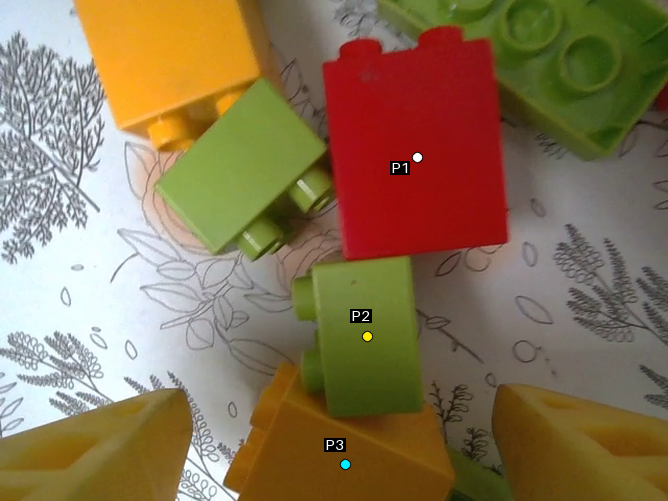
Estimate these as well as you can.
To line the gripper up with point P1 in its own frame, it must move 55 mm up.
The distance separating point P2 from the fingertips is 24 mm.
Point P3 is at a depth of 82 mm.
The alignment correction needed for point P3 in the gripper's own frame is 0 mm to the right and 2 mm down.
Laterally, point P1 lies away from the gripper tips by 14 mm to the right.
